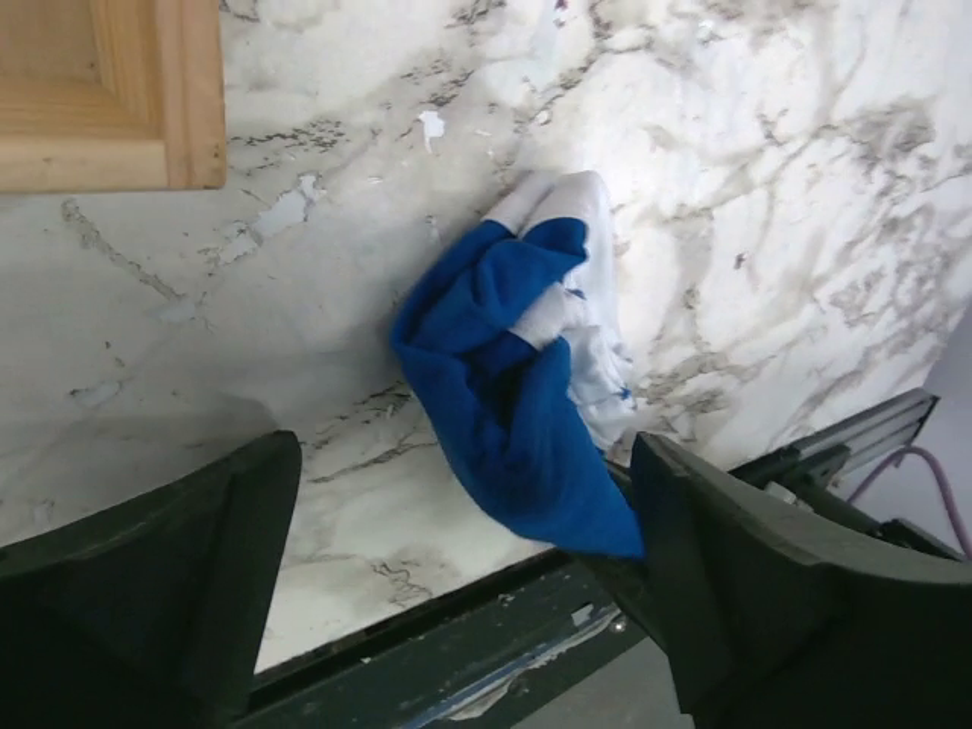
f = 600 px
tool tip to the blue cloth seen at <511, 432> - 1.3 centimetres
